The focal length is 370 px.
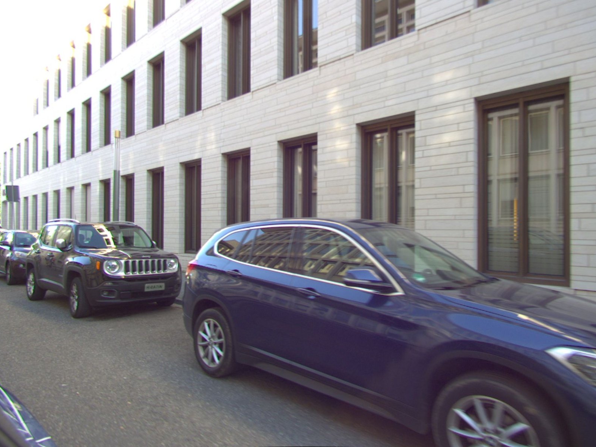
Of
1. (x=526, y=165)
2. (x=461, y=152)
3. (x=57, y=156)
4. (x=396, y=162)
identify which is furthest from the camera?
(x=57, y=156)

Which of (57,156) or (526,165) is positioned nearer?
(526,165)

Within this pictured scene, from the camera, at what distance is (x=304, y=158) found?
912cm

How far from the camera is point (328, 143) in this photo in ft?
27.2

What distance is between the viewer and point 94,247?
22.3 ft

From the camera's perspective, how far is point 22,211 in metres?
27.4

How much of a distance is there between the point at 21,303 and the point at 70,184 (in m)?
14.6

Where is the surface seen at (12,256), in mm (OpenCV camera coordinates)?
(-7812, 880, 10402)

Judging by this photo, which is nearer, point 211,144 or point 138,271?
point 138,271

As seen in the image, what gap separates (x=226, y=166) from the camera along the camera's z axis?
36.5ft

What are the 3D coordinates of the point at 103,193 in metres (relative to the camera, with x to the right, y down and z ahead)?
(-9.12, -1.39, 17.73)

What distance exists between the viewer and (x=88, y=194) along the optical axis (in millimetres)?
19065

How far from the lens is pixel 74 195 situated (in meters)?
19.8

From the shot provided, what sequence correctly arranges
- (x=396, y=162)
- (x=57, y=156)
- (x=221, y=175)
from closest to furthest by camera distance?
(x=396, y=162) → (x=221, y=175) → (x=57, y=156)

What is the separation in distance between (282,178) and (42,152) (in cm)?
2198

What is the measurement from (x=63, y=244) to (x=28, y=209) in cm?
2419

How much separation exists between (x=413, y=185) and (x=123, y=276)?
18.5 feet

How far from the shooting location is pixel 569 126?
5536 mm

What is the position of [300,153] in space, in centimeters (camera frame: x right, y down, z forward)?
(7, -176, 962)

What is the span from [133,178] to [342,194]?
412 inches

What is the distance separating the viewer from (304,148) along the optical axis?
29.8 ft

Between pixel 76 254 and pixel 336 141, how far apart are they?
5.47 m
